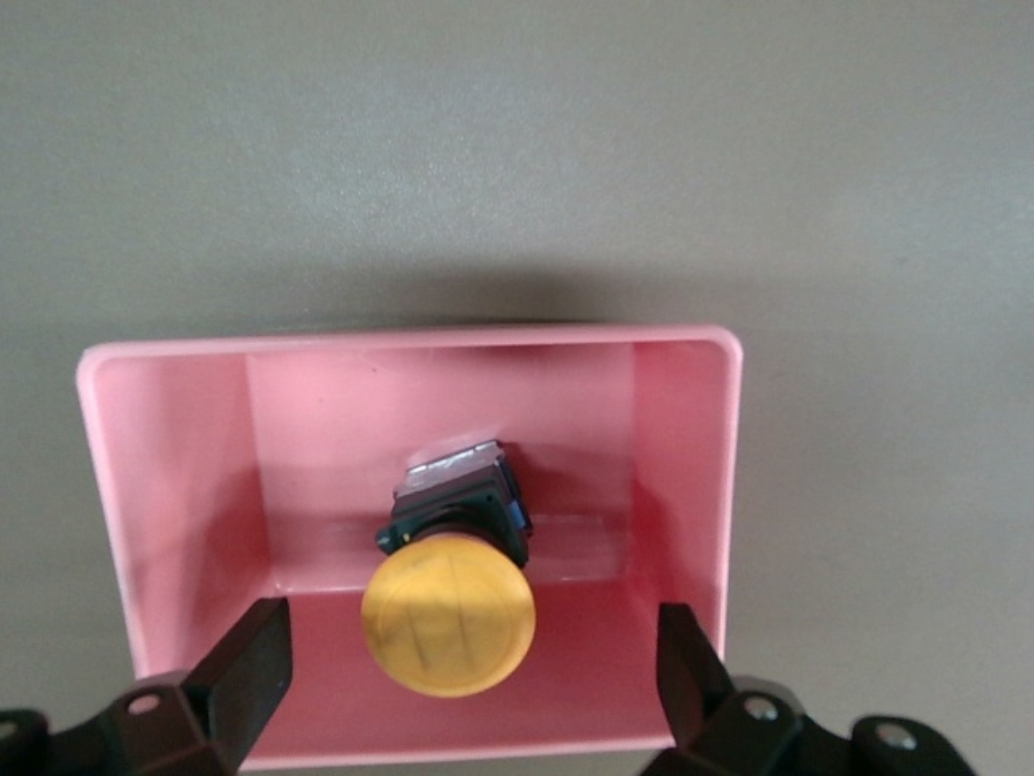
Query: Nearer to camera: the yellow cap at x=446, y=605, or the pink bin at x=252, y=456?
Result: the yellow cap
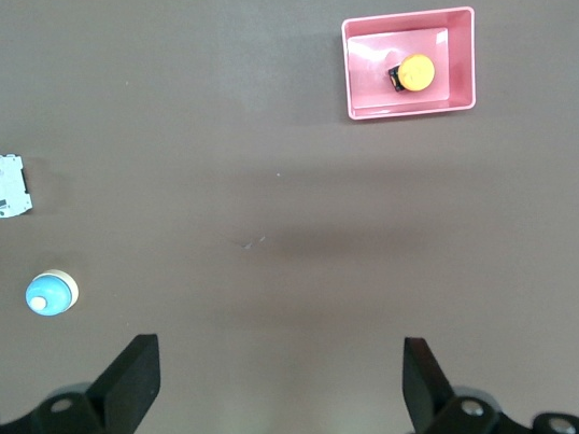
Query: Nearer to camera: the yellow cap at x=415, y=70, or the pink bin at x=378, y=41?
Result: the yellow cap
